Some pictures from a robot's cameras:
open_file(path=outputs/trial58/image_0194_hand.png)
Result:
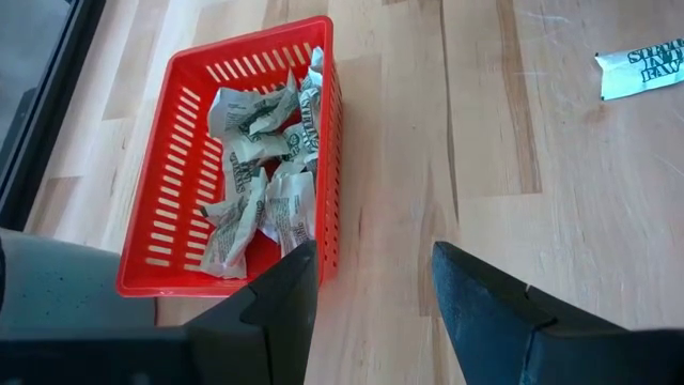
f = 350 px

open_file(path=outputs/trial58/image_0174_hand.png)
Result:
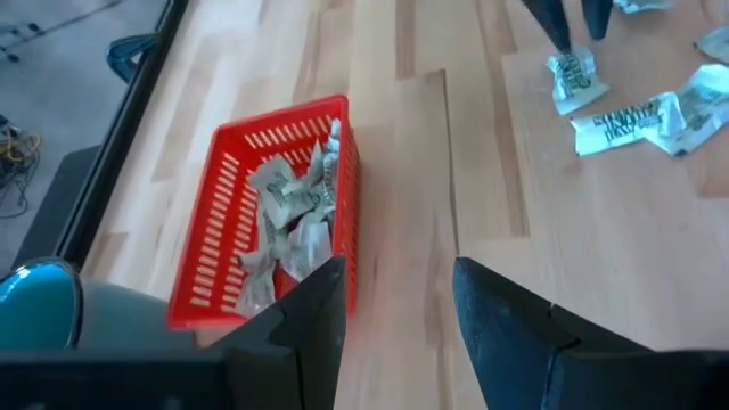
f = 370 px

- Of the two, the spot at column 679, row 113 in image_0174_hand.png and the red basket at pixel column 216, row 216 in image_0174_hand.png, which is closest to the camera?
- The spot at column 679, row 113 in image_0174_hand.png.
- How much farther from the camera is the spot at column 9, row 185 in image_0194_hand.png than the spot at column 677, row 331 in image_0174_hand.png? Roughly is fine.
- 5 inches.
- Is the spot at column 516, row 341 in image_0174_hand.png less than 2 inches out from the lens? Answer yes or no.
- No.
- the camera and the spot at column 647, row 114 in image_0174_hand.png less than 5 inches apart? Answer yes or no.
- No.
